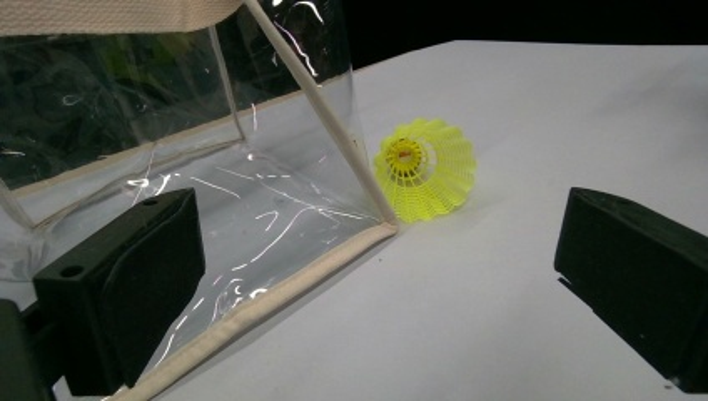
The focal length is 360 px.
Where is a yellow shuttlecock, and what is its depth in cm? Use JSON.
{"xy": [428, 187], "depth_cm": 25.0}
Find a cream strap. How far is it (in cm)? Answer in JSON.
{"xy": [30, 17], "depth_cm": 13.3}
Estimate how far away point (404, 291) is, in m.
0.182
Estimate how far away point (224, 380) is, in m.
0.153
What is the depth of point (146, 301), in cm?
6.8
